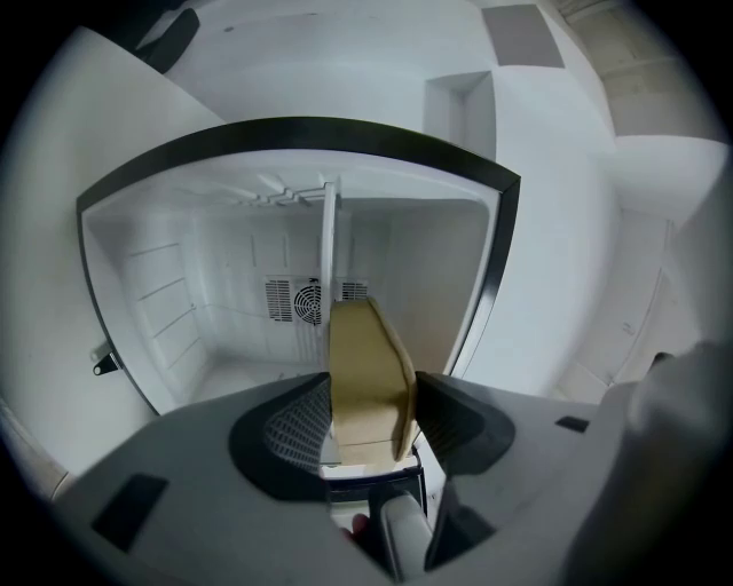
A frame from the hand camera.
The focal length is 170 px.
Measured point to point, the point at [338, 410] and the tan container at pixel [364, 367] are 3 cm apart.
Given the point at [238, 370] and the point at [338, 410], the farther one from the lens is the point at [238, 370].
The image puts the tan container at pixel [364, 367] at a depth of 9 cm.
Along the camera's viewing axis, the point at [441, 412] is 7 cm out.
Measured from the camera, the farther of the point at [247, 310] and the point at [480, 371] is the point at [480, 371].
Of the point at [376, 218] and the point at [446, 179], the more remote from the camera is the point at [376, 218].
